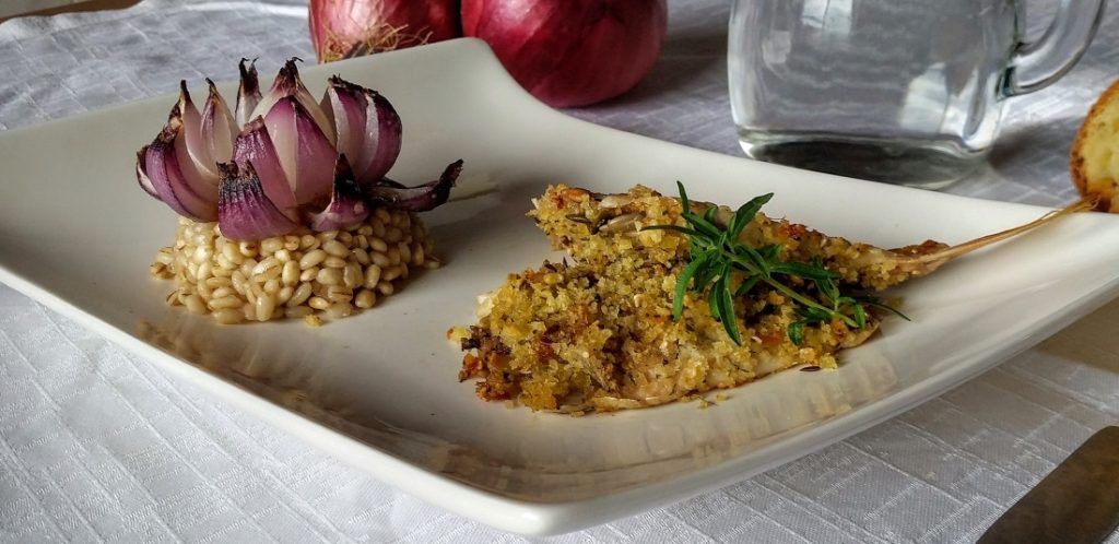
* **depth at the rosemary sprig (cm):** 41
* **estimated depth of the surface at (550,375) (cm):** 41
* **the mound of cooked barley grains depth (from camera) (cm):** 46
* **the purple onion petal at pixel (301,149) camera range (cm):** 45
